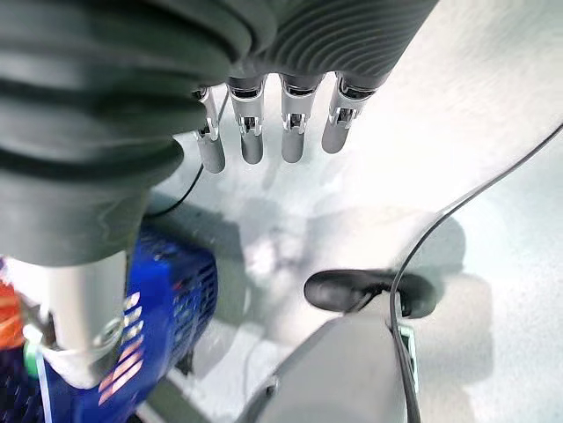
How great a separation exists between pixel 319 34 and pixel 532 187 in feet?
1.724

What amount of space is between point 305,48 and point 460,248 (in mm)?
501

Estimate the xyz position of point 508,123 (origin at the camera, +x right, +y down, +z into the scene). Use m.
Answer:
(0.372, -0.154, 0.428)

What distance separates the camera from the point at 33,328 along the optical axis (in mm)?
61

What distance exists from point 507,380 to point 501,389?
0.017 m

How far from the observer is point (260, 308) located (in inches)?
22.82

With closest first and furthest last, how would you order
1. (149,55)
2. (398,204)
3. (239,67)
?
(149,55) → (239,67) → (398,204)

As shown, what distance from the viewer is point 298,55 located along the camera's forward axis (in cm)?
7.6

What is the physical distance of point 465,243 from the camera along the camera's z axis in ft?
1.500

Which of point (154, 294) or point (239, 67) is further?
point (154, 294)

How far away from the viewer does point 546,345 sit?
42.7 cm

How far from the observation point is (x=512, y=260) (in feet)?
1.434

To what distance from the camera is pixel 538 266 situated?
16.75 inches

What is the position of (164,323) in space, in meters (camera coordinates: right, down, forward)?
(-0.127, 0.124, 0.348)

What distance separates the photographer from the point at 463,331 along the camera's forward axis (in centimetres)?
46.7

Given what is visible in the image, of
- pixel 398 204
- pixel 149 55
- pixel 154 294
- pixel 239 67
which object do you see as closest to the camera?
pixel 149 55

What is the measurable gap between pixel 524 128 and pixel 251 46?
0.542 meters

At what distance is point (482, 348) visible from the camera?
18.08 inches

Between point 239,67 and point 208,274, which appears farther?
point 208,274

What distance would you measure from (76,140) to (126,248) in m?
0.027

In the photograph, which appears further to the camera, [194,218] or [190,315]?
[194,218]

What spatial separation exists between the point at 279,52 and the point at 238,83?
1.05 inches

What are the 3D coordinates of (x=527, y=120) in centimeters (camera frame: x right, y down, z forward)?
(39.4, -15.7, 42.0)
